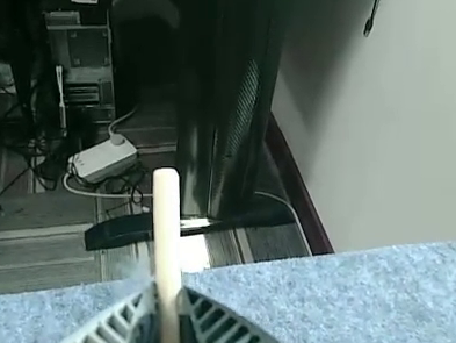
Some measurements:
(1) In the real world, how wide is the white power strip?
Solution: about 0.09 meters
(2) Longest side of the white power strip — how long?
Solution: about 0.16 meters
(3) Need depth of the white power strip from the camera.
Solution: about 1.28 meters
